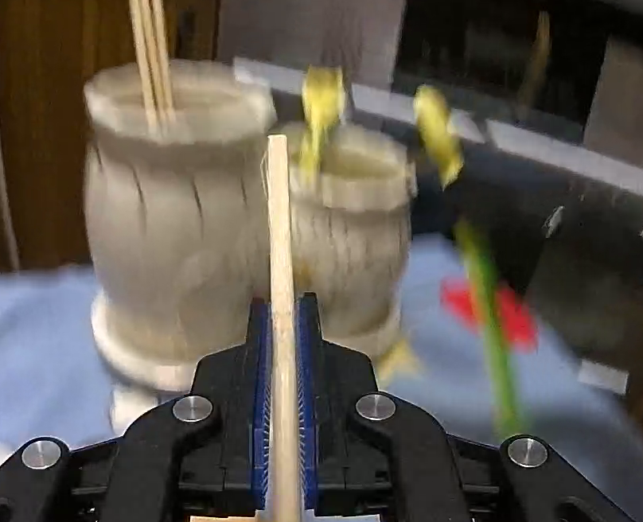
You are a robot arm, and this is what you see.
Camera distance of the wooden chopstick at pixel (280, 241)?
14.5 centimeters.
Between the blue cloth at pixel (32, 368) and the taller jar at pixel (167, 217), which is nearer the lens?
The taller jar.
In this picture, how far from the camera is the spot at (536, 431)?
26.1 centimeters.
